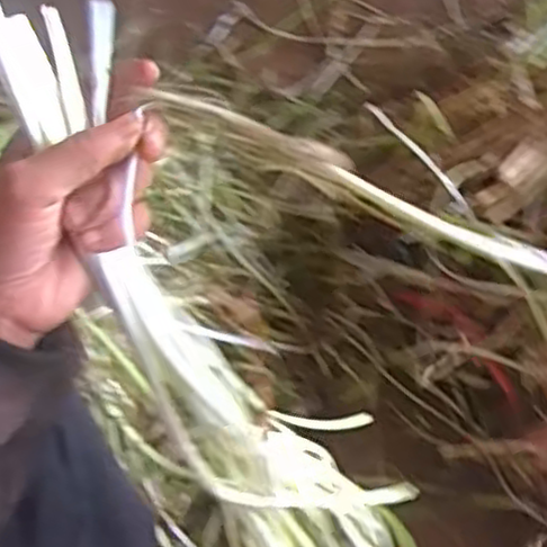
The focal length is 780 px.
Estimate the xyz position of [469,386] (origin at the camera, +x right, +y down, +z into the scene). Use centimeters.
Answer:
(20.4, 11.3, 81.9)

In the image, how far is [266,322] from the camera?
2.631ft

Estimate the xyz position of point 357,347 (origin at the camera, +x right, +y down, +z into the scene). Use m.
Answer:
(0.091, 0.074, 0.844)

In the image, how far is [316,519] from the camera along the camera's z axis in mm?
650

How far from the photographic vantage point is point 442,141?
2.533 feet

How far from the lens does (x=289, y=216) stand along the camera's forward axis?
91.1 cm

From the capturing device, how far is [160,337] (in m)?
0.41

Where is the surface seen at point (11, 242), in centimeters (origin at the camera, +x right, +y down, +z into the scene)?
(-10.7, -1.5, 33.5)

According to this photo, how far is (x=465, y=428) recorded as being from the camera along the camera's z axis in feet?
2.63

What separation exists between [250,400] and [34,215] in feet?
0.64

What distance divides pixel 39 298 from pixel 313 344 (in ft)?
1.65

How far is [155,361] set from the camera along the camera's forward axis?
415 mm

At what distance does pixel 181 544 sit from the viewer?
29.59 inches

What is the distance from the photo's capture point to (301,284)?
0.90 m
